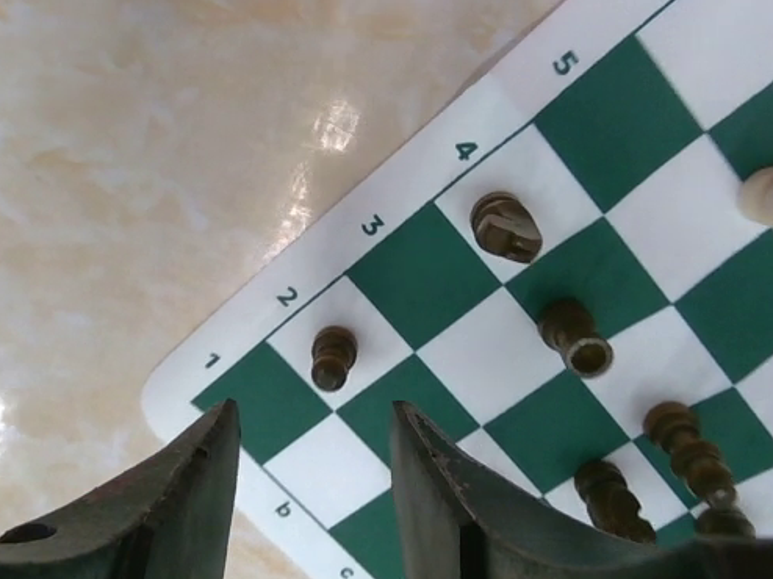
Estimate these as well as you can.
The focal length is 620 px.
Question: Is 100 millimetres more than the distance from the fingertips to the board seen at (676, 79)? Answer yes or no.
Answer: No.

